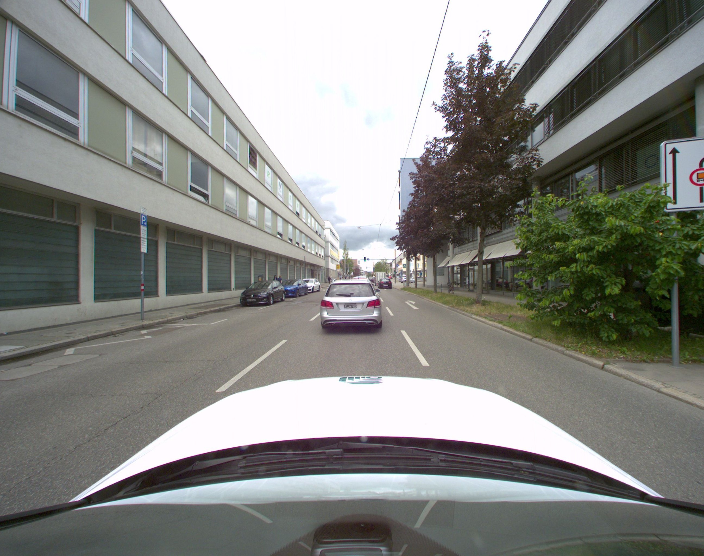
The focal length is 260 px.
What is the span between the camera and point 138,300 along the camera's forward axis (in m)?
11.4

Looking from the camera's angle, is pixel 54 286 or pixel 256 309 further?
pixel 256 309

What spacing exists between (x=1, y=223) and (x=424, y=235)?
65.0 feet

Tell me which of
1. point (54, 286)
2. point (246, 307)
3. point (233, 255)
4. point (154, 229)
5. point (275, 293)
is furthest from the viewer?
point (233, 255)

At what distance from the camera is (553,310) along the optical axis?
6626 millimetres

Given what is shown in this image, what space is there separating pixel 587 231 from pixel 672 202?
3.94ft

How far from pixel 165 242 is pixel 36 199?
4.67 meters

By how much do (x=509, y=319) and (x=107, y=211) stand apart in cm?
1488

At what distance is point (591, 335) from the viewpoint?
5.83 meters

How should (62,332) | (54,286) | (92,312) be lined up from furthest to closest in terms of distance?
(92,312) → (54,286) → (62,332)

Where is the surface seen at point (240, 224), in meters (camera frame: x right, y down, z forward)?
(-8.29, -3.64, 18.72)

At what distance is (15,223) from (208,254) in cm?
916

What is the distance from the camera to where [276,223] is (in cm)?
2683

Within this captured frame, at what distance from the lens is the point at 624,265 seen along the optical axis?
5.62 m

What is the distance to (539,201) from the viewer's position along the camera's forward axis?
6210mm

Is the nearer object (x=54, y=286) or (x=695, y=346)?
(x=695, y=346)

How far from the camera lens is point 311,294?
926 inches

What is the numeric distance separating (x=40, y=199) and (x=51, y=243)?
1450 mm

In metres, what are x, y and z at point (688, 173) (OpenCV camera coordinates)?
(5.39, -1.66, 4.29)

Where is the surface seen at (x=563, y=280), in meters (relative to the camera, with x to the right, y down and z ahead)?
(4.34, 0.09, 5.54)

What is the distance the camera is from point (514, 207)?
11592mm

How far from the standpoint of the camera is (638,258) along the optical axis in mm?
4917

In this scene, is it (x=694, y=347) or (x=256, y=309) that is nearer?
(x=694, y=347)
